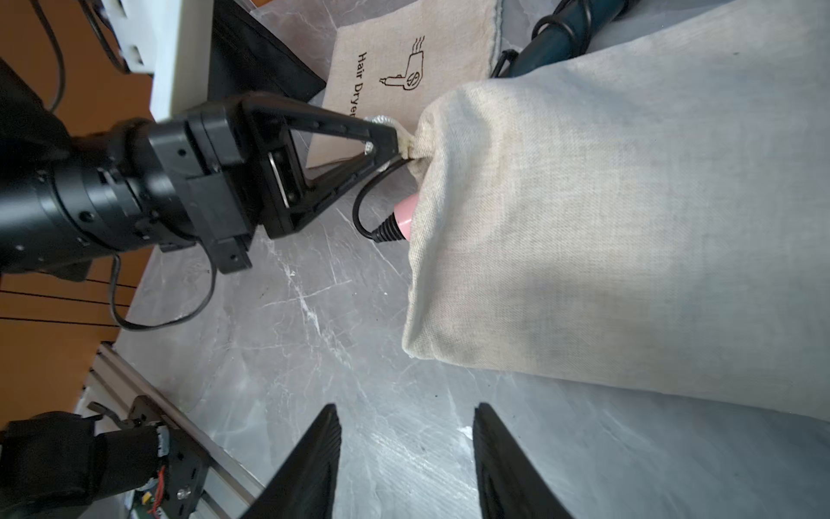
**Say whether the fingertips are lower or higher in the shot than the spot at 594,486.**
higher

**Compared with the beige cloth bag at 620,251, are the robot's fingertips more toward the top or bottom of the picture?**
bottom

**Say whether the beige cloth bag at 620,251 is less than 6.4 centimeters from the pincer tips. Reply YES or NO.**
NO

